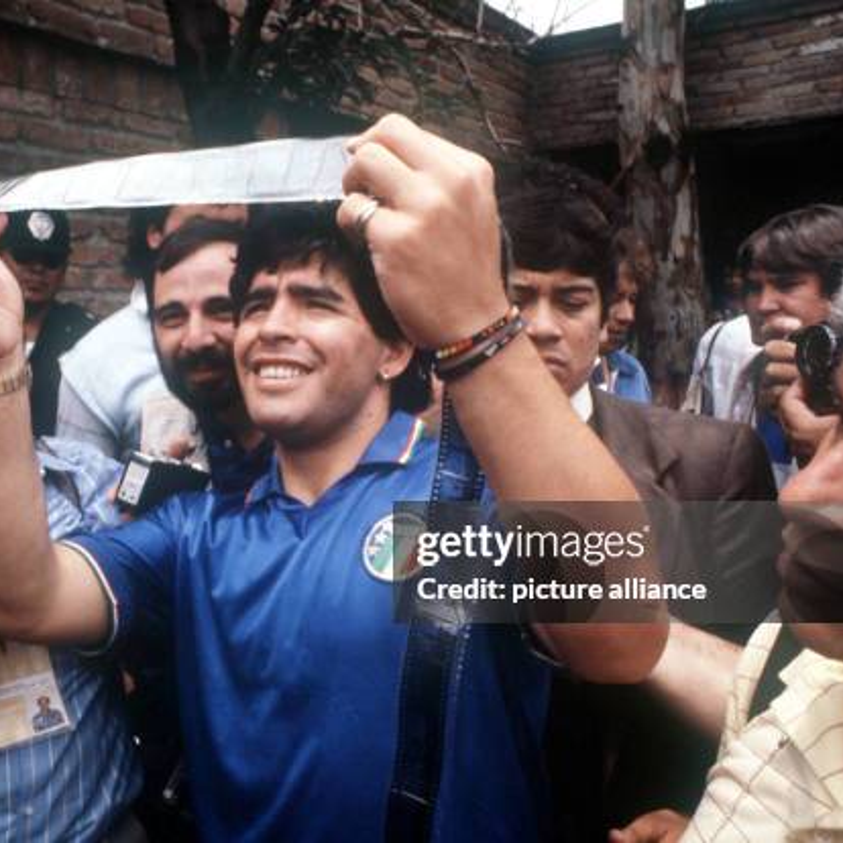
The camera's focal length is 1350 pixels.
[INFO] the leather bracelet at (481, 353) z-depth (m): 1.04
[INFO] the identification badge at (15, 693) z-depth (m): 1.42
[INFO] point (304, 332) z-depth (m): 1.38
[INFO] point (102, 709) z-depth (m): 1.48
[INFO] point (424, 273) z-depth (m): 1.04
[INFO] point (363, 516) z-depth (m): 1.33
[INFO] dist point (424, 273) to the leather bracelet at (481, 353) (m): 0.08
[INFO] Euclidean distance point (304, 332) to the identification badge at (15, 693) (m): 0.49
